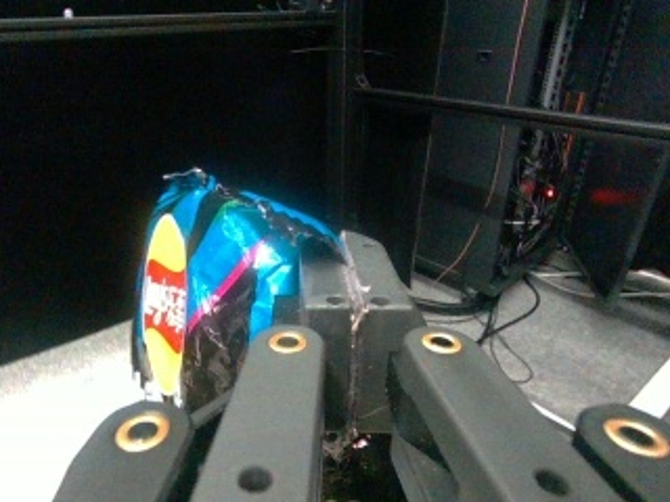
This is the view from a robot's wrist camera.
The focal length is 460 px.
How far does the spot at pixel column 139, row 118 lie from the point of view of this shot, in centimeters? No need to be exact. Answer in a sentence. From the lens, the spot at pixel column 139, row 118 is about 102 centimeters away.
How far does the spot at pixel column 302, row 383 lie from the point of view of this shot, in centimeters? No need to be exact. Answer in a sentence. From the lens, the spot at pixel column 302, row 383 is about 7 centimeters away.
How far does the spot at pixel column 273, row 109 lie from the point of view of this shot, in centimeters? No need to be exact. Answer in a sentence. From the lens, the spot at pixel column 273, row 109 is about 127 centimeters away.
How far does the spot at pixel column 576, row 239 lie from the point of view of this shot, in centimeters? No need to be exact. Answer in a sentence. From the lens, the spot at pixel column 576, row 239 is about 188 centimeters away.
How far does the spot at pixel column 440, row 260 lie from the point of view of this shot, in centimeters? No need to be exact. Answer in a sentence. From the lens, the spot at pixel column 440, row 260 is about 163 centimeters away.
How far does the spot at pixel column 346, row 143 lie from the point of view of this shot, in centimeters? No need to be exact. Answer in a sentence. From the lens, the spot at pixel column 346, row 143 is about 143 centimeters away.
